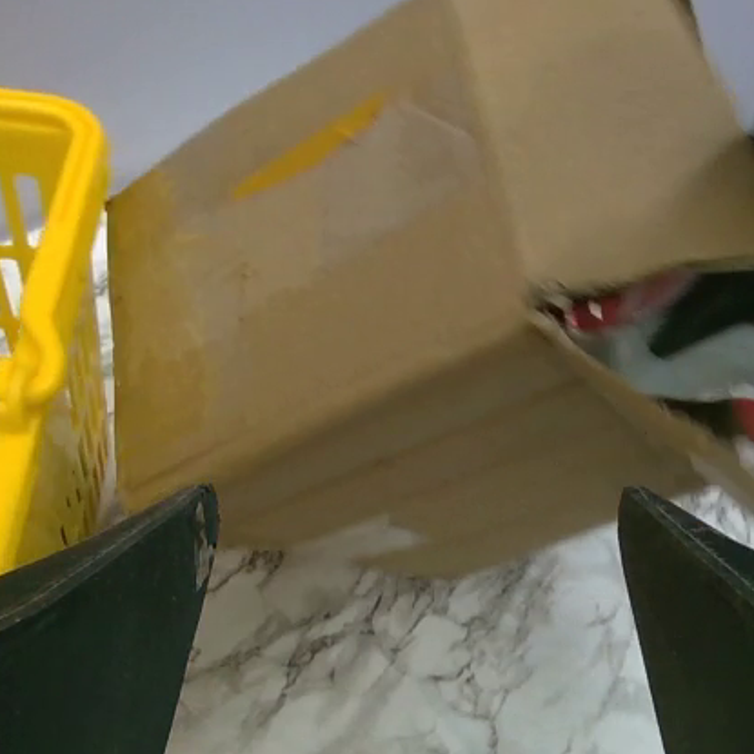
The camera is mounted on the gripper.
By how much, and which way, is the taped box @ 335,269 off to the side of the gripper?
left 29 mm
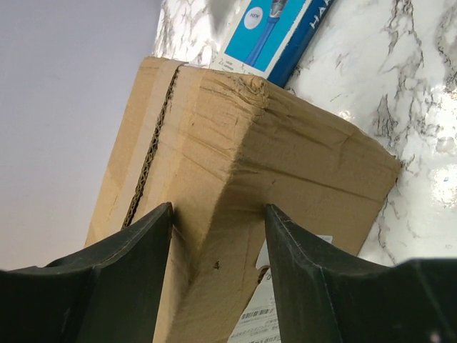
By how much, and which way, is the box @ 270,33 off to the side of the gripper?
right 54 mm
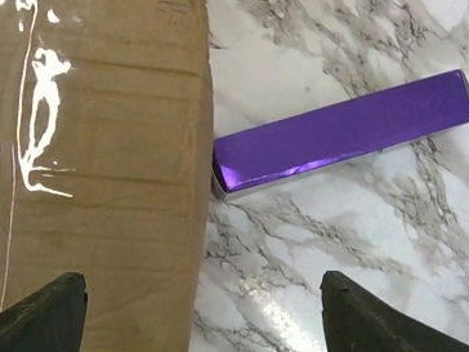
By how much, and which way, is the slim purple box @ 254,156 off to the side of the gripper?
right 29 mm
